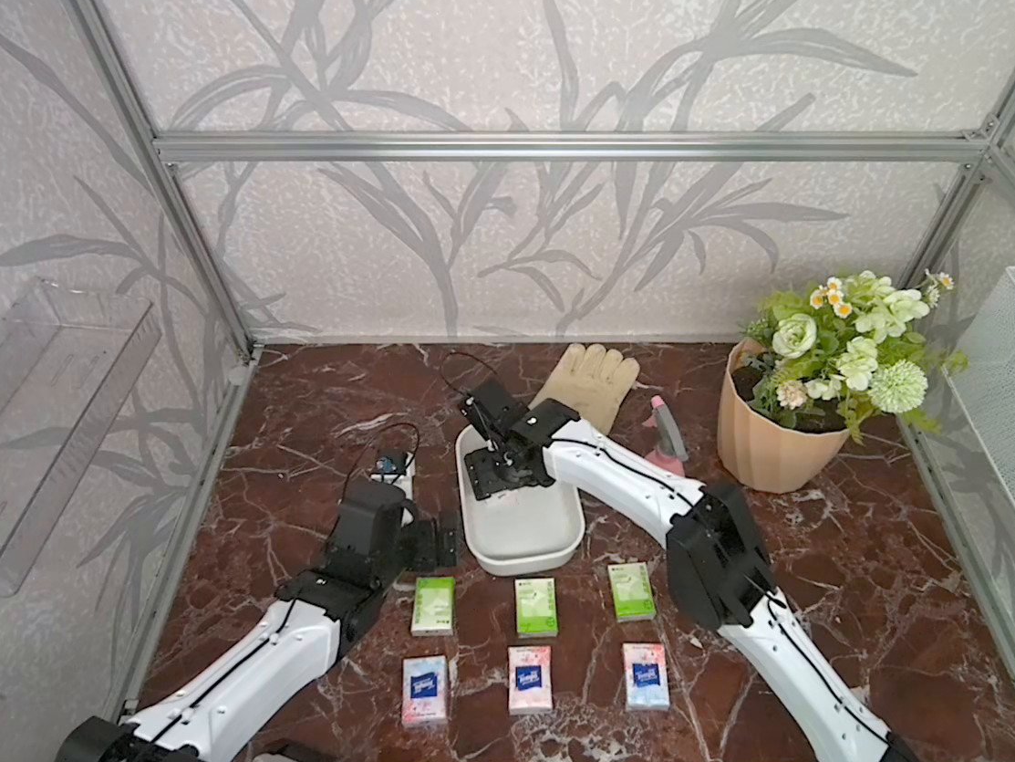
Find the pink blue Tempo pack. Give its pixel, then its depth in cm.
(425, 679), 82.4 cm
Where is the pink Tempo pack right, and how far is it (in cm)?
(529, 665), 83.5 cm
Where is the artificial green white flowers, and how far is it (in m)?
(802, 362), 0.839 m
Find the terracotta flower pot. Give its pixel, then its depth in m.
(776, 457), 0.924 m
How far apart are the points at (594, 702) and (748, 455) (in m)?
0.395
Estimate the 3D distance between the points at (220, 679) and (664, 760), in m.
0.535
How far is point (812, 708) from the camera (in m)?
0.651
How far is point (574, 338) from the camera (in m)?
1.247
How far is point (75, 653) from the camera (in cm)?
82.9
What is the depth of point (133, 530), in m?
0.949
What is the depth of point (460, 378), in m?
1.179
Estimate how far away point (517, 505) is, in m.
1.011
